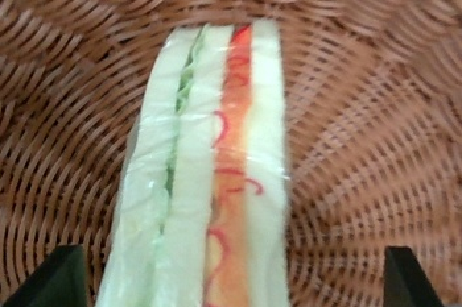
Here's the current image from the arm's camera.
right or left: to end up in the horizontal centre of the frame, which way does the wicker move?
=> left
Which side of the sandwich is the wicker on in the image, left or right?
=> right
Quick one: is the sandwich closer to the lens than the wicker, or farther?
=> closer
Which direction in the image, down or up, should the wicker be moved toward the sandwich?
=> down
